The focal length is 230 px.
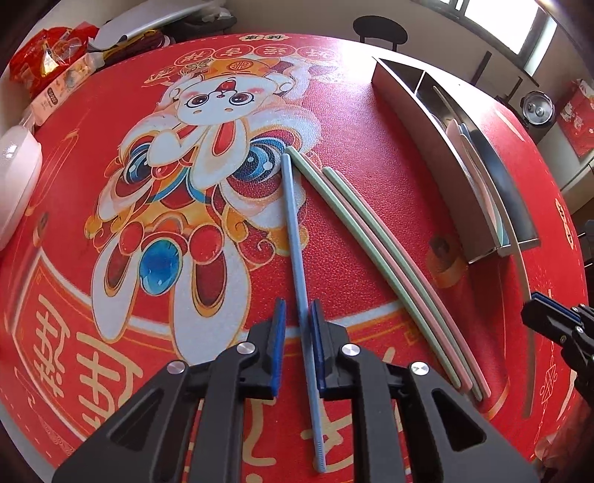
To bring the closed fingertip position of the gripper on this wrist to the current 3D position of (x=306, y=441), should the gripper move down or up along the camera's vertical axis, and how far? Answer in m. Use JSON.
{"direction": "down", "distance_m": 0.080}

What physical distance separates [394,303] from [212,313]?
0.11m

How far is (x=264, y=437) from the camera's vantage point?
3.91 inches

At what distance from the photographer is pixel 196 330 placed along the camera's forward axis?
12.2 cm

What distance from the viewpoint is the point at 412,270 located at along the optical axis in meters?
0.14

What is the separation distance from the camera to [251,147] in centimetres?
17.7

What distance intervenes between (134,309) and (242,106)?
0.693 ft

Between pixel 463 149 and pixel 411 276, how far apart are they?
0.494ft

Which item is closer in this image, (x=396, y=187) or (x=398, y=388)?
(x=398, y=388)

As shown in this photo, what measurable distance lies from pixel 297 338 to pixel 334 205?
0.296 feet

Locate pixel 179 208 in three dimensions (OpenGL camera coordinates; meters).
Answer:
(-0.086, 0.029, -0.152)

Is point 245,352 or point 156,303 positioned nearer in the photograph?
point 245,352

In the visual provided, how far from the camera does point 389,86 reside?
20.9cm

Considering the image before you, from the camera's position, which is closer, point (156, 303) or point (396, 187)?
point (156, 303)

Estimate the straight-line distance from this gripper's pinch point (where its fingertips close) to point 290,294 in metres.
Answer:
0.008

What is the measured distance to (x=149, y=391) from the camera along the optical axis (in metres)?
0.05

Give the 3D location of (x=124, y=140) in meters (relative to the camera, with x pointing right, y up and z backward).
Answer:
(-0.189, 0.118, -0.180)

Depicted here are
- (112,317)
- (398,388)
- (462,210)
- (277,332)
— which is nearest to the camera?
(398,388)

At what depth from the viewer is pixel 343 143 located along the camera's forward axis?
7.33 inches

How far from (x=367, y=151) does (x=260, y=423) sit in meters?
0.22

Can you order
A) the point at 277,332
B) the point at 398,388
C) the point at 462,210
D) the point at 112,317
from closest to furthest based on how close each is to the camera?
the point at 398,388 → the point at 277,332 → the point at 112,317 → the point at 462,210

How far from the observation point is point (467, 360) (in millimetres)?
117

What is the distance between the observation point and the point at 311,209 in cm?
15.7

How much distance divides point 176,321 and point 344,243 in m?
0.12

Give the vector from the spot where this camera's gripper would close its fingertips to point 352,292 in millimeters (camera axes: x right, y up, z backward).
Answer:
(36, 7, -6)

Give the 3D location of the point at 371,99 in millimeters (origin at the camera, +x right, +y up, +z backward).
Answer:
(92, 179, -224)

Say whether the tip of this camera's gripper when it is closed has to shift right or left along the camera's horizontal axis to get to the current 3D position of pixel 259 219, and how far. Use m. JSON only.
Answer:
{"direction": "left", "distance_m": 0.024}
